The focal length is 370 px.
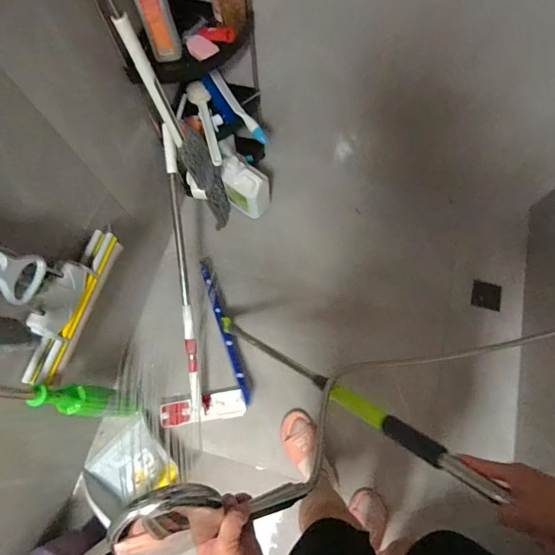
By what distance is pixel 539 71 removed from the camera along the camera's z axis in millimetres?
1098

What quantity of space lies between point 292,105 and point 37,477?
4.747 ft

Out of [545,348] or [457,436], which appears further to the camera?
[457,436]

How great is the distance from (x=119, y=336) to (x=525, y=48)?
153.2 cm

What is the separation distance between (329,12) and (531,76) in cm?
64.8

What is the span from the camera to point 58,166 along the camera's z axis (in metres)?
0.77

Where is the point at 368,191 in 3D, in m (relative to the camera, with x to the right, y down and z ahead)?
(0.370, -0.351, 1.505)

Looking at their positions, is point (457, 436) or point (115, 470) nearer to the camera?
point (115, 470)

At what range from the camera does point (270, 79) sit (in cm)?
124.1

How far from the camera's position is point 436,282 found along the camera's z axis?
1442mm

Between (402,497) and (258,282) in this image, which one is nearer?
(402,497)

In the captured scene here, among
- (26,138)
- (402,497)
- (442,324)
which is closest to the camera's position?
(26,138)

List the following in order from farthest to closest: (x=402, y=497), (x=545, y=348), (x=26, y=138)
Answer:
(x=402, y=497) → (x=545, y=348) → (x=26, y=138)

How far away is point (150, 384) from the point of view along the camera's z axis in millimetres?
1234

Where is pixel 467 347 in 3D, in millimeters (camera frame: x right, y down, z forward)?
(692, 257, 1347)

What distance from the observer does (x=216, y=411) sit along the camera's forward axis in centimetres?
123.5

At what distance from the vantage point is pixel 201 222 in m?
1.42

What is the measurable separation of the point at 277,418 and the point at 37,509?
29.78 inches

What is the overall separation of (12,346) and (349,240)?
1.19 m

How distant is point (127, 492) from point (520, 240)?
1677 millimetres

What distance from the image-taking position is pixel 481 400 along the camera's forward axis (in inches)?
49.64

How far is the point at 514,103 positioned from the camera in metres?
1.20

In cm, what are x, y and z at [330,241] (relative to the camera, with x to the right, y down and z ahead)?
(21.7, -14.8, 151.3)
